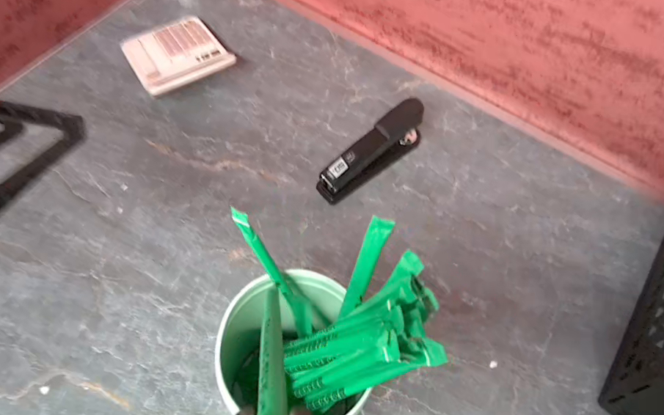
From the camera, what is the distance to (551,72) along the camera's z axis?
0.620 meters

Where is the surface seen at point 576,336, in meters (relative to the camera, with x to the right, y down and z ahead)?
(0.236, 0.115, 0.531)

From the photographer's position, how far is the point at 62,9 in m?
0.686

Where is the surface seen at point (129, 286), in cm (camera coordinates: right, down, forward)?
(-21.2, 7.5, 50.0)

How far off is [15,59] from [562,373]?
0.775m

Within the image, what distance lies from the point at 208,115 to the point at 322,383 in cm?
38.4

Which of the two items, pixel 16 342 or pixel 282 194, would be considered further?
pixel 282 194

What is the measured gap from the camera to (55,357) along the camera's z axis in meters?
0.458

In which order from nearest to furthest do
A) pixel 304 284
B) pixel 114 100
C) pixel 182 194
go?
pixel 304 284 < pixel 182 194 < pixel 114 100

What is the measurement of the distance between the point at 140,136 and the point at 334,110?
0.251 metres

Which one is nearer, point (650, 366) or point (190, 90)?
point (650, 366)

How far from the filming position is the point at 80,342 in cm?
46.8

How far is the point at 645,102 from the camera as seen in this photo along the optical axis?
581mm

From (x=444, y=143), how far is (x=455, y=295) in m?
0.189

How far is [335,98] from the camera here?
2.150 feet

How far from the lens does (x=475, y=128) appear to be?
2.149 ft

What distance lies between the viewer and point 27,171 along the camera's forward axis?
10.24 inches

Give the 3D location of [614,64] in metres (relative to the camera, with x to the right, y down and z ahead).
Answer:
(0.306, -0.149, 0.570)

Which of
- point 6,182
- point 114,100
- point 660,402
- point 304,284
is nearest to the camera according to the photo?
point 6,182

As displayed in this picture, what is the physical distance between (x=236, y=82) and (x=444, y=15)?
11.22 inches

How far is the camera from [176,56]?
632 millimetres

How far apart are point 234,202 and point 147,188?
104 millimetres

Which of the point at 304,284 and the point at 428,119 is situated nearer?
the point at 304,284
